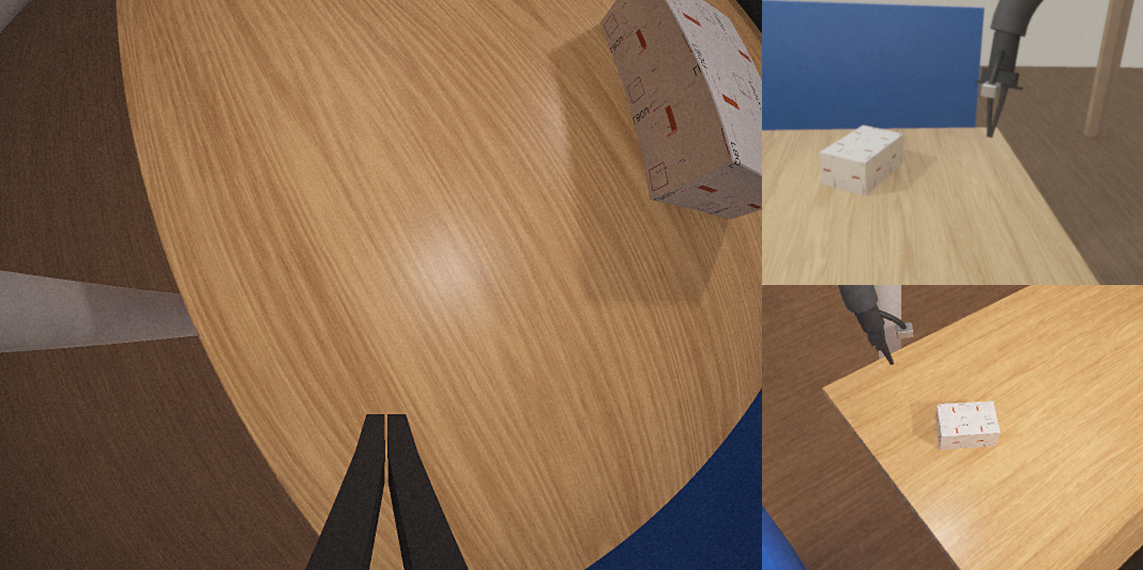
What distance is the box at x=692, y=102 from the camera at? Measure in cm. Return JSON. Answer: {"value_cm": 10.7}
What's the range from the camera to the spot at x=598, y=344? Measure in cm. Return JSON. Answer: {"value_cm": 14.9}
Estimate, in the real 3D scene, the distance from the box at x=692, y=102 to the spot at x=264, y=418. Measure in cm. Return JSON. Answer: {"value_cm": 26.4}
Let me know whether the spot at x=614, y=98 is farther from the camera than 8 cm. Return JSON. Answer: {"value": true}
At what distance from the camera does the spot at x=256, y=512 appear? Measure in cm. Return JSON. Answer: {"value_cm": 102.0}
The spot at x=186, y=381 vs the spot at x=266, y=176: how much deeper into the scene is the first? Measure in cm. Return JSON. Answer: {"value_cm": 90.3}
